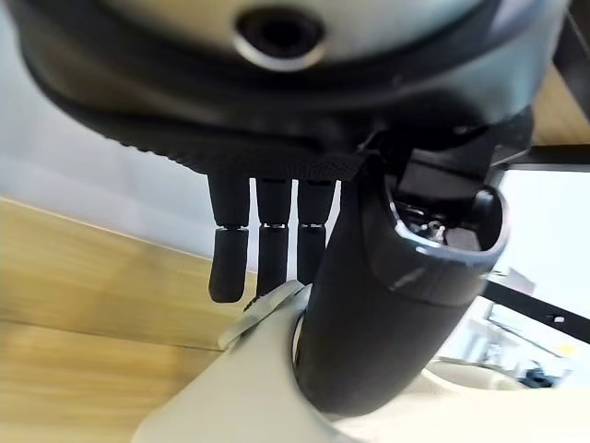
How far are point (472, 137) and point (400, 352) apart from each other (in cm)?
5.1

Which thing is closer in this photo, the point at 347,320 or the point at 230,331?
the point at 347,320

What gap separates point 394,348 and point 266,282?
0.096 metres

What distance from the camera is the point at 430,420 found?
0.319 feet

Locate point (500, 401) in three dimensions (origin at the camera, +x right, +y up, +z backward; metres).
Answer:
(0.055, -0.048, -0.080)

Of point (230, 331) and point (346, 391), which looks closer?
point (346, 391)

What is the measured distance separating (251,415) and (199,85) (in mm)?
97

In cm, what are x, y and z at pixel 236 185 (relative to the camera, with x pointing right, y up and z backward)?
(-3.3, 2.2, -12.7)

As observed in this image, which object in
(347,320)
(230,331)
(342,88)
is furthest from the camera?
(230,331)

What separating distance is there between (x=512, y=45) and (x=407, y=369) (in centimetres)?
7.0

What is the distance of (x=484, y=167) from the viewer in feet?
0.201

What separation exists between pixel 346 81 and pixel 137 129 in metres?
0.039

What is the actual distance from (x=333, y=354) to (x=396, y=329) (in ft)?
0.063

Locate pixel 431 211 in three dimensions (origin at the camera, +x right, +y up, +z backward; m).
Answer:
(0.028, 0.005, -0.064)

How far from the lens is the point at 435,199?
0.063 metres

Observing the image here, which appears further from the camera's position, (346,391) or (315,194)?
(315,194)

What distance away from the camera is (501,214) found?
0.062 m

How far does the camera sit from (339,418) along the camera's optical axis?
0.083 m

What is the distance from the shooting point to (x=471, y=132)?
59mm

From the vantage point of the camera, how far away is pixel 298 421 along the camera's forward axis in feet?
0.274

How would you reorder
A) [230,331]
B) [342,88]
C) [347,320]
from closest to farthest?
1. [342,88]
2. [347,320]
3. [230,331]

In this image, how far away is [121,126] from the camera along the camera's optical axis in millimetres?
52

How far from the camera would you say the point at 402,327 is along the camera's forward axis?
0.063m
